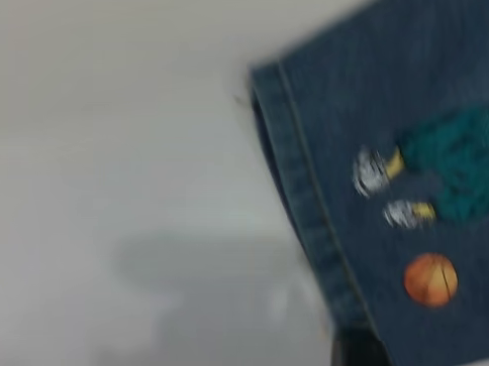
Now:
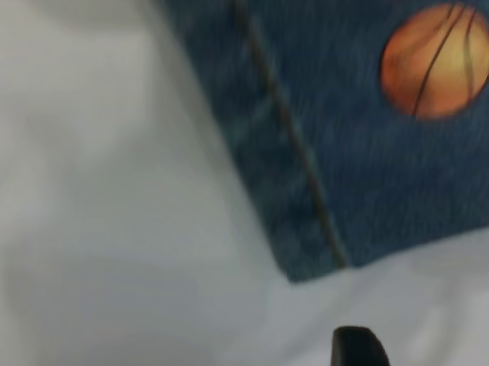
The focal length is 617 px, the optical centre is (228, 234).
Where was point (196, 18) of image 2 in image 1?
[318, 259]
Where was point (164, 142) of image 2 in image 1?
[301, 315]
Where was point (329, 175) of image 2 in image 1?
[383, 331]
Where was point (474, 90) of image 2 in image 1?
[451, 293]
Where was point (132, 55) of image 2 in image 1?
[288, 275]
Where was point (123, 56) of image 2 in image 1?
[284, 275]
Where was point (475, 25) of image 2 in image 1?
[447, 264]
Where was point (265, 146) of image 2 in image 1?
[351, 316]
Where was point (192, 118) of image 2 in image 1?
[314, 304]
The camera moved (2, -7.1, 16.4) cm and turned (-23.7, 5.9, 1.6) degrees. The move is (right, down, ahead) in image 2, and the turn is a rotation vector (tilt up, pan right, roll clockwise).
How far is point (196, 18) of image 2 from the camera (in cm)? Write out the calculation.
In image 1: (318, 259)
Lens distortion: small
With the camera's turn undone = (318, 259) rotated by (23.7, -5.9, -1.6) degrees = (254, -9)
Shift in x = 254 − 196 = 58 px
Pixels from centre = 254 − 228 = 26 px
Depth = (focal length × move right − pixels from centre × move ahead) / shift = (617 × 2 − 26 × 16.4) / 58 = (1234 − 426.4) / 58 = 807.6 / 58 = 13.9 cm
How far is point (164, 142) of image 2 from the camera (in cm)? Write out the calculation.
In image 1: (301, 315)
Lens distortion: small
With the camera's turn undone = (301, 315) rotated by (23.7, -5.9, -1.6) degrees = (236, 53)
Shift in y = 53 − 142 = -89 px
Pixels from centre = 53 − 234 = -181 px
Depth = (focal length × move down − pixels from centre × move ahead) / shift = (617 × (-7.1) − (-181) × 16.4) / (-89) = (-4380.7 − (-2968.4)) / (-89) = -1412.3 / (-89) = 15.9 cm
